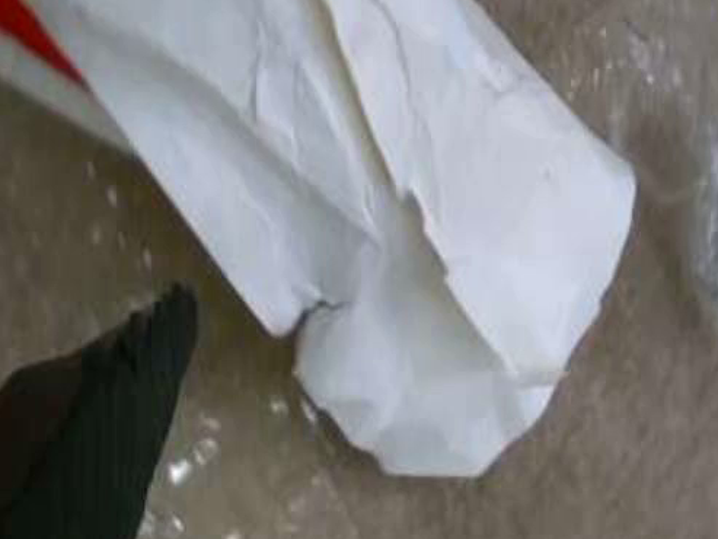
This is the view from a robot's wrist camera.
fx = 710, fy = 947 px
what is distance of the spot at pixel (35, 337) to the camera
7.1 in
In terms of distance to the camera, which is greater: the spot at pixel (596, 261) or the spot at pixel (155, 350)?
The spot at pixel (596, 261)
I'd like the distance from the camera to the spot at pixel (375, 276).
6.1 in
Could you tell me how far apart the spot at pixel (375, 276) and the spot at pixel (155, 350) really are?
2.2 in
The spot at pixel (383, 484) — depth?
8.7 in
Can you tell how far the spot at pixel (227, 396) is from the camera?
7.9 in
